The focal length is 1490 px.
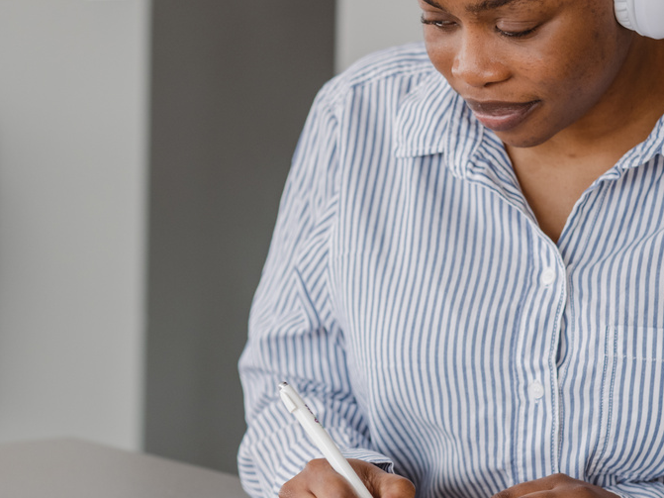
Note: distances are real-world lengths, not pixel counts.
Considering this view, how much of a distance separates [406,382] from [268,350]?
153mm

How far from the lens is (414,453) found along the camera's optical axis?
1338mm

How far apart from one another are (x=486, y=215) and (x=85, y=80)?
1.69m

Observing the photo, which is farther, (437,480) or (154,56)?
(154,56)

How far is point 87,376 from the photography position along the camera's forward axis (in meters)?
2.92

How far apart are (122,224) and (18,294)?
0.36 metres

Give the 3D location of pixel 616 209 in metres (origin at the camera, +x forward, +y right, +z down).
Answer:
(1.28, 0.24, -0.03)

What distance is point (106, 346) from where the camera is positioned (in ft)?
9.42

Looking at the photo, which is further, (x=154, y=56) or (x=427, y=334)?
(x=154, y=56)

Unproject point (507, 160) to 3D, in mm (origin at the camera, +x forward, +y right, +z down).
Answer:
(1316, 152, -77)

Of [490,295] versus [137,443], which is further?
[137,443]

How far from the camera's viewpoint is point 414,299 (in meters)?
1.30

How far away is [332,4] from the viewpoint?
2882 mm

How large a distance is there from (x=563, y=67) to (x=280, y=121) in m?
1.72

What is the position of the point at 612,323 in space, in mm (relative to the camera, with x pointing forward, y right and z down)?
(1252, 229, 60)

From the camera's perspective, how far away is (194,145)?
278 centimetres

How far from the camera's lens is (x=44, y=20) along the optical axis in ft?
9.65

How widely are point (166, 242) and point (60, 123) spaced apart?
1.15 feet

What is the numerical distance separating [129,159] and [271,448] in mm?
1571

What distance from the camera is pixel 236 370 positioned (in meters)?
2.86

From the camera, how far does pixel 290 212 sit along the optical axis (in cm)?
142
